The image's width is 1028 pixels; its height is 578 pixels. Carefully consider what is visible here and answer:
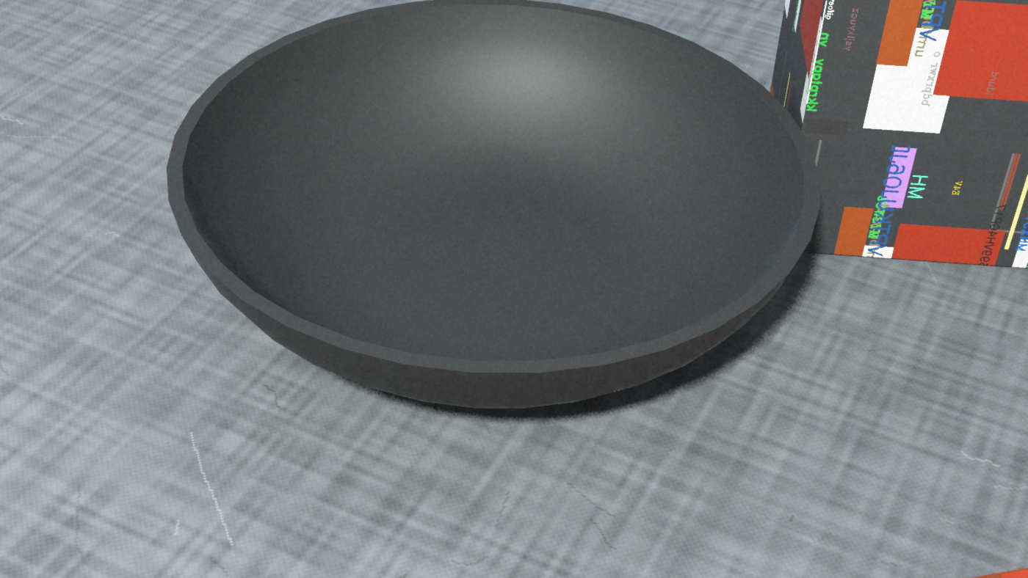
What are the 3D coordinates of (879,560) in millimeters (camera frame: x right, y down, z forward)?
(64, 48, 260)

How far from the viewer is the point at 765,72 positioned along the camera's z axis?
1.270ft

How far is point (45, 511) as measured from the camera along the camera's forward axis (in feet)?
0.858

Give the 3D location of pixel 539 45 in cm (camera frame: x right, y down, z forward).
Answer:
(0.6, -5.7, 34.5)

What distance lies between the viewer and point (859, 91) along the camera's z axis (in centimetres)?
30.0

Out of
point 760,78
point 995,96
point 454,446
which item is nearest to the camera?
point 454,446

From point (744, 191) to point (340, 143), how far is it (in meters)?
0.091

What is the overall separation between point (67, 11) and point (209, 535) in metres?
0.195

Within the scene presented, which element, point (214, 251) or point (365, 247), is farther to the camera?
point (365, 247)

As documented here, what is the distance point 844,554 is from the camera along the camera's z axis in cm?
26.1

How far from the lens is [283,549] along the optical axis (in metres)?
0.257

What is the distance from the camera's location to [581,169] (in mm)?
338

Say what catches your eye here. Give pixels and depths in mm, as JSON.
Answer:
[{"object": "bowl", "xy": [493, 199], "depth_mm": 332}]

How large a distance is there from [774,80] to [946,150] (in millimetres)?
58

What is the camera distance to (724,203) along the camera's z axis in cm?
31.6

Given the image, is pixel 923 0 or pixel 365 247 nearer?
pixel 923 0

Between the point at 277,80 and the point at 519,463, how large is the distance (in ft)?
0.350

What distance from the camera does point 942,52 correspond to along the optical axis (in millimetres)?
293
